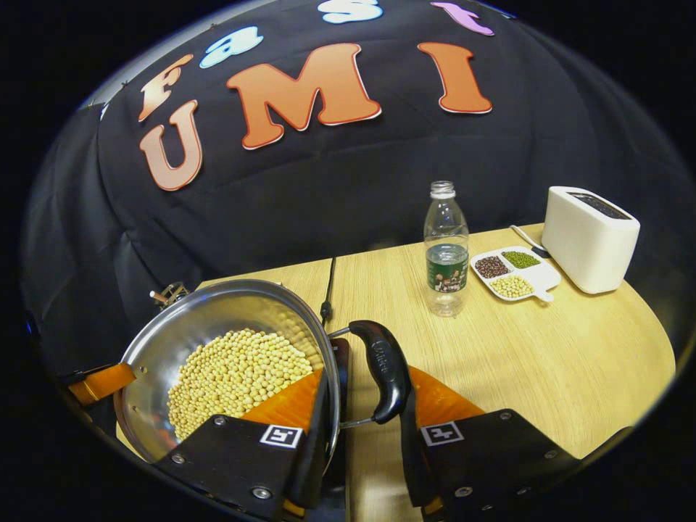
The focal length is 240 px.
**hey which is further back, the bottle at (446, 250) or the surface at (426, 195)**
the surface at (426, 195)

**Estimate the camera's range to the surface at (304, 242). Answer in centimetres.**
65.7 centimetres

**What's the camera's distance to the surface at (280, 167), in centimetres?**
52.9 centimetres

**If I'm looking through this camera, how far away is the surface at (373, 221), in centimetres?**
61.9 centimetres

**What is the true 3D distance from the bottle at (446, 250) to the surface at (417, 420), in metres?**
0.239 metres

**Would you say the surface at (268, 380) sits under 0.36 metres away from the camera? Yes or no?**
yes

